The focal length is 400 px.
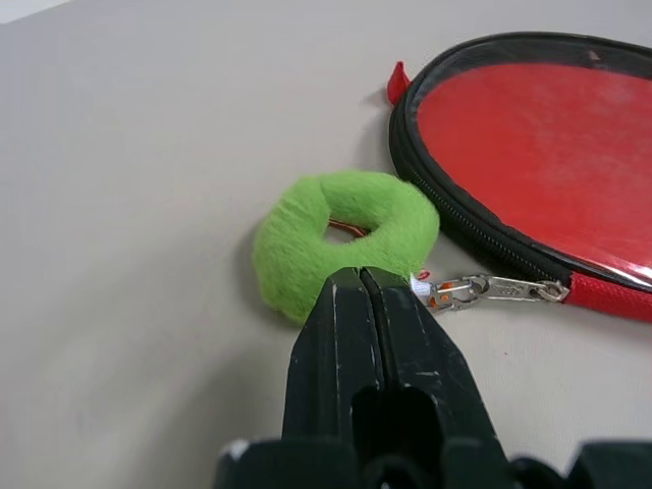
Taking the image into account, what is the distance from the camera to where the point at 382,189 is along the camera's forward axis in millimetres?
143

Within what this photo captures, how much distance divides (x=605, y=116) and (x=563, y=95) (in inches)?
0.93

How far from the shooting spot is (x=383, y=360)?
0.207 ft

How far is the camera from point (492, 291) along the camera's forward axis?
0.463 ft

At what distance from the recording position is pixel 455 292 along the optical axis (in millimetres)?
138

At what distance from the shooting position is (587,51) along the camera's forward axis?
0.231 m

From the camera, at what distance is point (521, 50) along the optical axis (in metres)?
0.232

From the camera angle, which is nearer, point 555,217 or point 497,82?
point 555,217

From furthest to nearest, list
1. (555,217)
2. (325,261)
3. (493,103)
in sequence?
(493,103)
(555,217)
(325,261)

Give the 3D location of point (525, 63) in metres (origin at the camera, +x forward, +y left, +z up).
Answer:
(0.230, -0.115, 0.106)

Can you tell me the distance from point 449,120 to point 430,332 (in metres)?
0.155

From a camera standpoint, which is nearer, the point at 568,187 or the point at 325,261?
the point at 325,261

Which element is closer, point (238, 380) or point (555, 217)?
point (238, 380)

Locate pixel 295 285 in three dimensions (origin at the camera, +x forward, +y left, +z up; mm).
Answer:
(119, 9, -12)

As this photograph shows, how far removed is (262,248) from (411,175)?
78 mm

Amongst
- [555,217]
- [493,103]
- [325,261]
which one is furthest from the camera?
[493,103]

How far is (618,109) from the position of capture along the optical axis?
209mm

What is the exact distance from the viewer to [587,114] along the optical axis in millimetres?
205

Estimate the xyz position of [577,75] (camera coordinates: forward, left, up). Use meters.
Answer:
(0.225, -0.142, 0.097)

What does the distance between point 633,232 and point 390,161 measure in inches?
4.05

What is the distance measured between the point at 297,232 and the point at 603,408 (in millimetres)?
112

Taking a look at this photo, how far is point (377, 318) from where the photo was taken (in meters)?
0.070

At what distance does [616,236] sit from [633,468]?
13.0 cm
